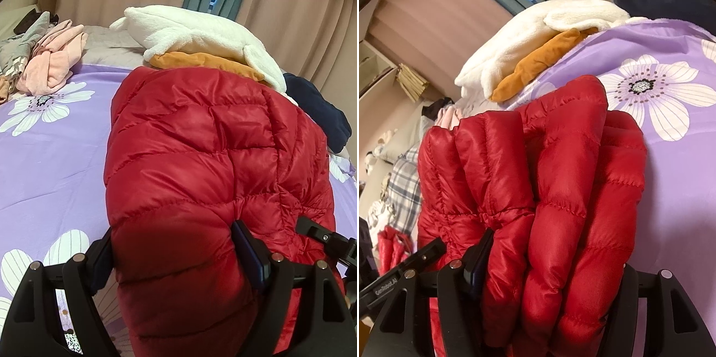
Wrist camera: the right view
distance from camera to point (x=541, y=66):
290 mm.
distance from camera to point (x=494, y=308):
58 mm.
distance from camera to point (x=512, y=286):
65 mm.
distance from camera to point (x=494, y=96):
363 mm.
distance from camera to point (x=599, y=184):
79 mm.
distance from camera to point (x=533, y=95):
333 mm.
